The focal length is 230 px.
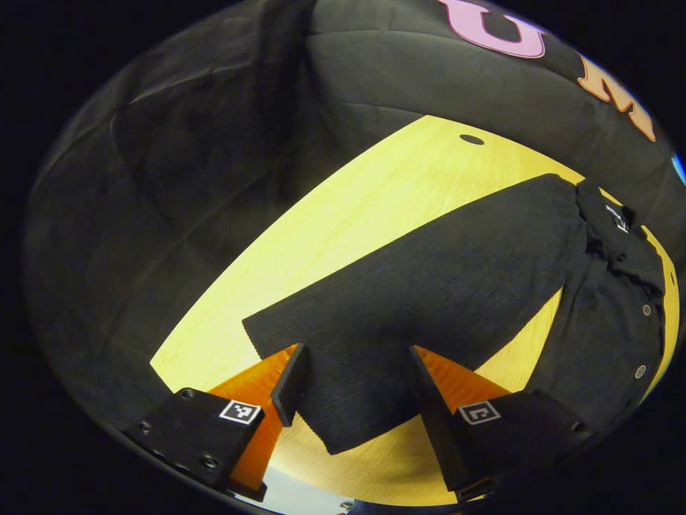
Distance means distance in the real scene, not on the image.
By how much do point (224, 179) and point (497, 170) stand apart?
57.3cm

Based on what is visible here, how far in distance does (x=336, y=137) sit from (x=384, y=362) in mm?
779

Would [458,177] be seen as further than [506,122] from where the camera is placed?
No

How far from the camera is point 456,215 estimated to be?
0.201 meters

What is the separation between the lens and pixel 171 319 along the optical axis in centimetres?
40.5

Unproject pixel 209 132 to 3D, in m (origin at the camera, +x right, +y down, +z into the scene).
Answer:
(-0.317, -0.325, 0.379)

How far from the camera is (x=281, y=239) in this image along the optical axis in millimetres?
204

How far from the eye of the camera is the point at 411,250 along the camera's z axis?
0.180 meters

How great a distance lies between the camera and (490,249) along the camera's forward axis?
0.560ft

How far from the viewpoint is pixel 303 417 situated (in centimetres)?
10.4

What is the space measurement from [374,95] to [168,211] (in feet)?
2.100

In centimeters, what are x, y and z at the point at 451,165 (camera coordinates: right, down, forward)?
(15.0, -14.7, 26.6)

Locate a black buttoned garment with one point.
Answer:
(617,336)

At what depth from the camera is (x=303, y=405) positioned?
0.110 meters

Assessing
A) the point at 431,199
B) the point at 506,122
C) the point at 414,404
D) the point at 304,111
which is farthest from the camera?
the point at 304,111

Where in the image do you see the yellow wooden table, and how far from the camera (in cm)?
(345, 214), 21.8 cm

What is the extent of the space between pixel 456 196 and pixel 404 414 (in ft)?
0.791

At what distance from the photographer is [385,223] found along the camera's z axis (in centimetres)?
20.6

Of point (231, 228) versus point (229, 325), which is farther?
point (231, 228)
